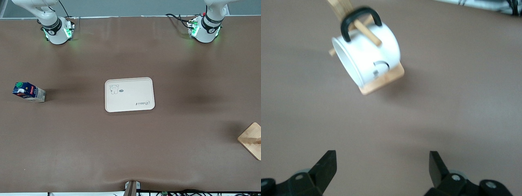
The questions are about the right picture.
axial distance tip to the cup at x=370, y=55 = 9 cm.
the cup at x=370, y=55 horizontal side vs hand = Left.
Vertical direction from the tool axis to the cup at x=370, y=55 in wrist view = Up.
